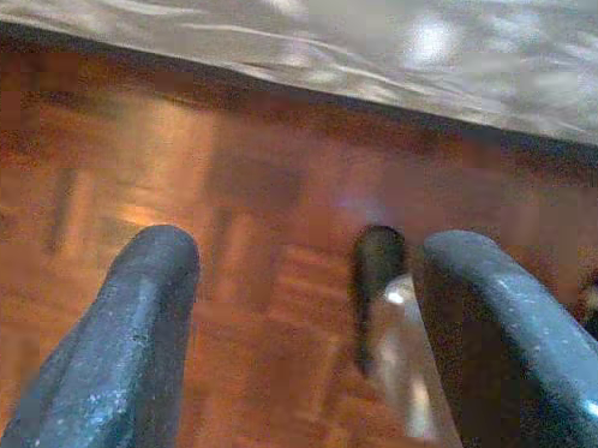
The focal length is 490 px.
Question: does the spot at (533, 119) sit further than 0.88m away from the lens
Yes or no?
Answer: no

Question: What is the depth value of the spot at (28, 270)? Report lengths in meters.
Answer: ~0.712m

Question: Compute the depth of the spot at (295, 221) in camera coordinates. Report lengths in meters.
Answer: ~0.680m

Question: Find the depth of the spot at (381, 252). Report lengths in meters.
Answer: ~0.626m

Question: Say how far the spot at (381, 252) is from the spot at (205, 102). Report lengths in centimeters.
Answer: ~31.7cm

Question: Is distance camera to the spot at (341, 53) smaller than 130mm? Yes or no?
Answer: no

